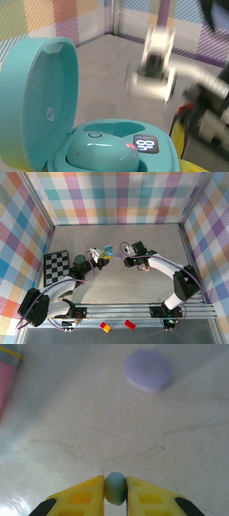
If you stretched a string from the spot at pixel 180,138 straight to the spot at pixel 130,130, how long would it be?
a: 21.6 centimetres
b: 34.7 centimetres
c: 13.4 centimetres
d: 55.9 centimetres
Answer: c: 13.4 centimetres
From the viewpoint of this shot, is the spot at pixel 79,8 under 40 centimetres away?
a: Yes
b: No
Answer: b: No
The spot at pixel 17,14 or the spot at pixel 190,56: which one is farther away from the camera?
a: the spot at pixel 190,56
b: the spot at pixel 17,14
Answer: a: the spot at pixel 190,56
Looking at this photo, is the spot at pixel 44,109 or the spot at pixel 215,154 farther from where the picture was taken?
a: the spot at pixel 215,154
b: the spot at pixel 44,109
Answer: a: the spot at pixel 215,154
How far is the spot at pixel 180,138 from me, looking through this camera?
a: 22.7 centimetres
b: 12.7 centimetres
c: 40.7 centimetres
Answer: a: 22.7 centimetres
